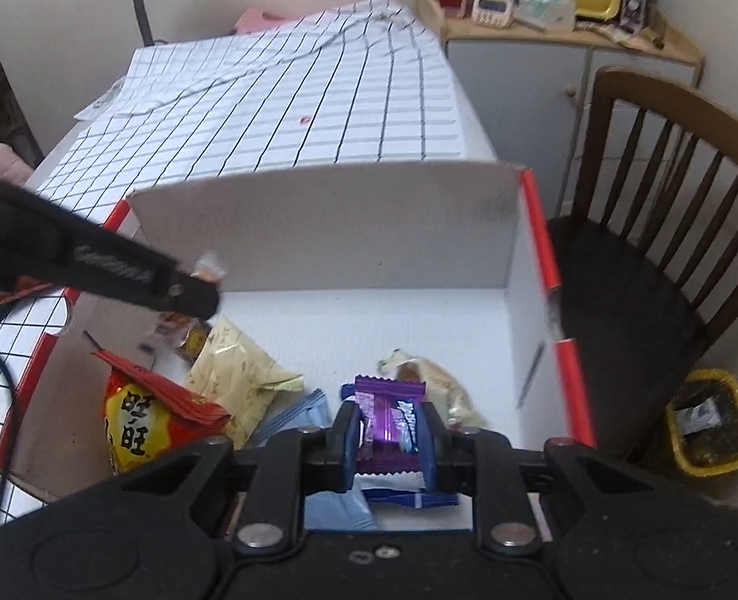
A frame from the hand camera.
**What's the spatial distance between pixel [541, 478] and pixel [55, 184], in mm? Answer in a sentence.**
The distance separating pixel [541, 478] and pixel [55, 184] is roughly 772 millimeters.

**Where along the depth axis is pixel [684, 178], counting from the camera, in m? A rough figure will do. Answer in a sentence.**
Along the camera's viewing axis, pixel [684, 178] is 0.61 meters out.

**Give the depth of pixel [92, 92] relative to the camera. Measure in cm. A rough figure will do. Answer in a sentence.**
Measured from the camera, pixel [92, 92] is 98 centimeters away.

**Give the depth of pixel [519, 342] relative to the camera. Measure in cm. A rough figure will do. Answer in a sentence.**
Along the camera's viewing axis, pixel [519, 342] is 26 centimeters out.

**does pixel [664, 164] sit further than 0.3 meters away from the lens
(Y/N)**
Y.

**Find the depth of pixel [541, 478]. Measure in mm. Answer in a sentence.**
The z-distance from the camera to pixel [541, 478] is 82 millimeters.

